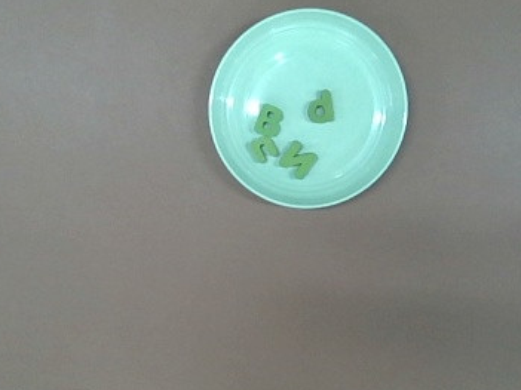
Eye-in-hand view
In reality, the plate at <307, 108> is 19.8 centimeters wide.
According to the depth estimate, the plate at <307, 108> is 59.9 centimeters from the camera.
